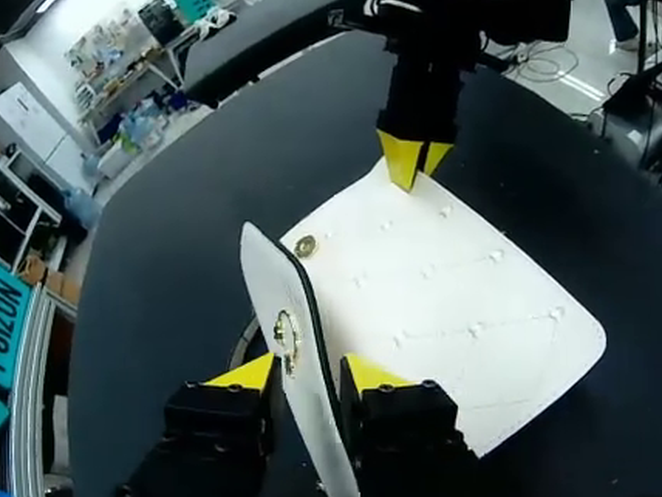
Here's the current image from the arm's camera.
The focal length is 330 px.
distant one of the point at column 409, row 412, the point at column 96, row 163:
The point at column 96, row 163
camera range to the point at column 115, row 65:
340 centimeters
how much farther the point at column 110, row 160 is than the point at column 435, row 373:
302 centimeters
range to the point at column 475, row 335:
14 centimeters
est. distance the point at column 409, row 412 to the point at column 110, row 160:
420 centimeters
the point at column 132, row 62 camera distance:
348 centimeters
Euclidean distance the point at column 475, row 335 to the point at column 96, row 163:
445 centimeters
